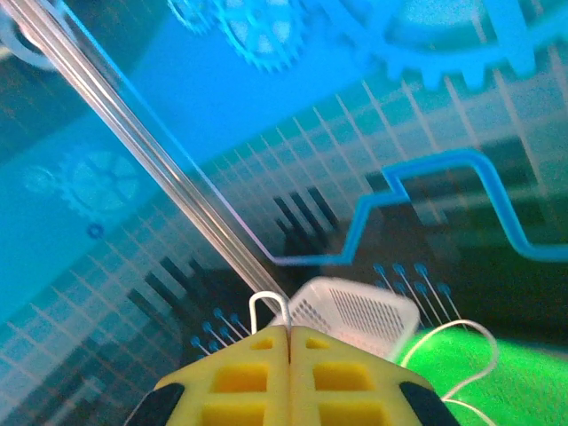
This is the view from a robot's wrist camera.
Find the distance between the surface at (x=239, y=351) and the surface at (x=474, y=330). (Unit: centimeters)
Around 53.6 centimeters.

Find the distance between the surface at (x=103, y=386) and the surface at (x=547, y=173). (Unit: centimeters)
Around 71.7 centimeters.

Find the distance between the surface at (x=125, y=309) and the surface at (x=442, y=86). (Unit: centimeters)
Around 62.2 centimeters.

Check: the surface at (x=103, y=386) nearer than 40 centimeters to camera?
No.

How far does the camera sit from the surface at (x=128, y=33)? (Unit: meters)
0.513 meters, roughly.

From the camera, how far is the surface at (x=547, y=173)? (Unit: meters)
I'd say 0.311 meters.

